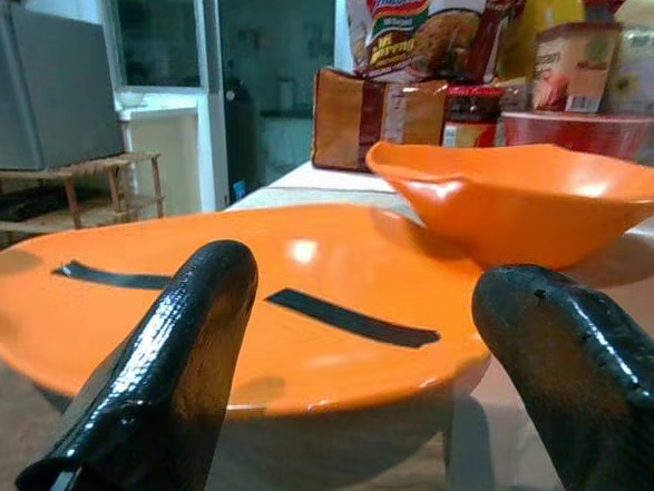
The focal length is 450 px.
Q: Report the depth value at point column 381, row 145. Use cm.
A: Approximately 33.2 cm.
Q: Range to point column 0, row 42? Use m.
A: Approximately 1.248 m.
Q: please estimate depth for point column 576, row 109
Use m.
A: Approximately 0.416 m.
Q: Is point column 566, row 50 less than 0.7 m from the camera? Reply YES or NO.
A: YES.
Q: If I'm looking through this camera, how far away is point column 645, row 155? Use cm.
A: Approximately 47.0 cm.
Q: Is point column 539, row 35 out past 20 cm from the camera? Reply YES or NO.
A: YES.
